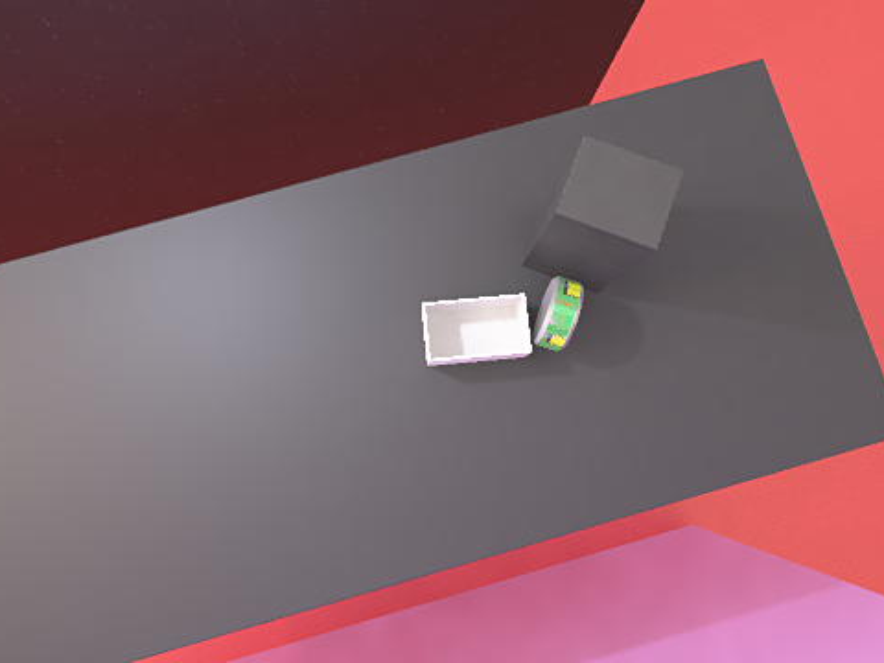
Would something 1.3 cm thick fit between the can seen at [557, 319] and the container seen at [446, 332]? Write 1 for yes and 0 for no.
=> 0
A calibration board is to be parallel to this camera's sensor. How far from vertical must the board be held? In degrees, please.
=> approx. 82°
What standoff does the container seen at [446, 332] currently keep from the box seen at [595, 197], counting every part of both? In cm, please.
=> approx. 4.6 cm
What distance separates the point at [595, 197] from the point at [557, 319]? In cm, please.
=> approx. 16.3 cm
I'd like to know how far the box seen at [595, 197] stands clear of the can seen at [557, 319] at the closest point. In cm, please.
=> approx. 0.8 cm
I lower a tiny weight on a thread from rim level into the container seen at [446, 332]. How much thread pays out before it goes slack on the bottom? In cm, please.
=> approx. 5.5 cm
